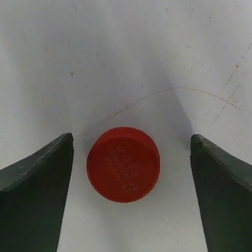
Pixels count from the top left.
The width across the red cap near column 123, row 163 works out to 38 millimeters.
